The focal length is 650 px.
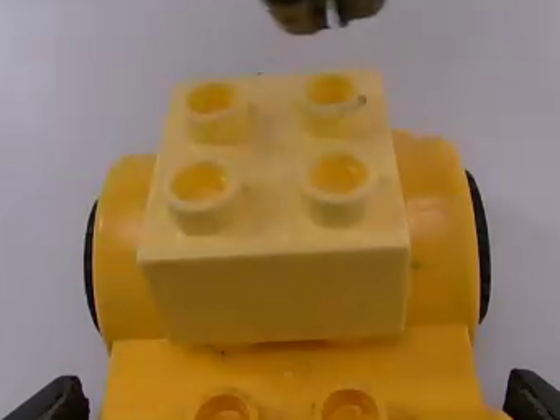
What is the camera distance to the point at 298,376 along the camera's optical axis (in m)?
0.093

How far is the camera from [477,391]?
91 mm

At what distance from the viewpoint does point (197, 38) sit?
178mm

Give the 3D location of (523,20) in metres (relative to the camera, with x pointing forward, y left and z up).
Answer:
(0.171, -0.066, 0.052)

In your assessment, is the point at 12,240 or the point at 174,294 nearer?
the point at 174,294

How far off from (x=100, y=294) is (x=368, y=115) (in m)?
0.048

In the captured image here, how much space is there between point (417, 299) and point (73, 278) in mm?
69

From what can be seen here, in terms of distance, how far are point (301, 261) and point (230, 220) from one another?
1.0cm

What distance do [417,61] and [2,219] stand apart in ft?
0.348

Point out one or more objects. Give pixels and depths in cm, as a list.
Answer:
- pale yellow block [283, 284]: 8.2 cm

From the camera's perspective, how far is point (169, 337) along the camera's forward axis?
0.092m

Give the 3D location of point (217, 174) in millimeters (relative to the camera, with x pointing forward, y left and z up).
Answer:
(83, 8, 5)

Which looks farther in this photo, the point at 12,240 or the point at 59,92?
the point at 59,92

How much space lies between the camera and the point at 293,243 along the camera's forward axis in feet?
0.258

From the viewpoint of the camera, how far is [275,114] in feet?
0.301

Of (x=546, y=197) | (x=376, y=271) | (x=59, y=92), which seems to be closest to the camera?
(x=376, y=271)

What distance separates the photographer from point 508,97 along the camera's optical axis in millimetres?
151

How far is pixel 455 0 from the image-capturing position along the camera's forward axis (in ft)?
0.589
